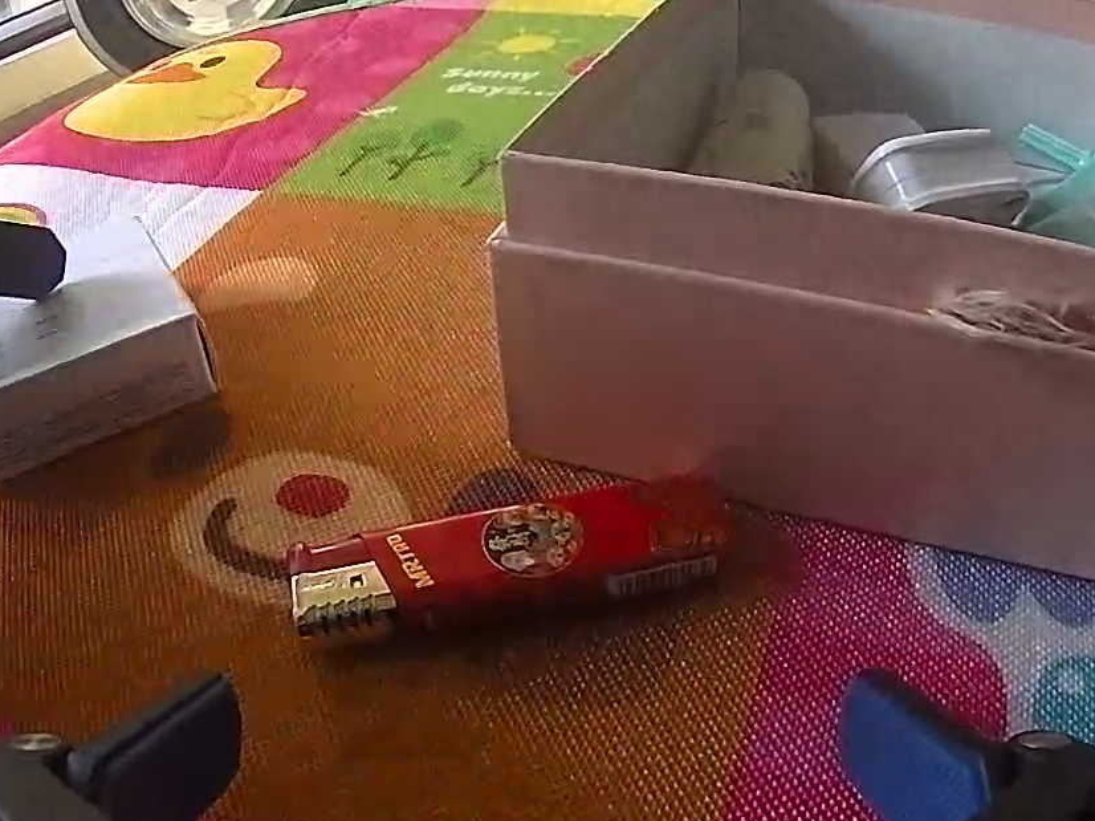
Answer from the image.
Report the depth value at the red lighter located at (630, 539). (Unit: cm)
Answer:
About 17.6 centimeters.
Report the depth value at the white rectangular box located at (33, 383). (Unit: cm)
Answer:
About 20.3 centimeters.
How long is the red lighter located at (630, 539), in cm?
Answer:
About 8.0 centimeters.
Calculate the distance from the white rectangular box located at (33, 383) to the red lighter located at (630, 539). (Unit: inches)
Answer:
About 5.4 inches.
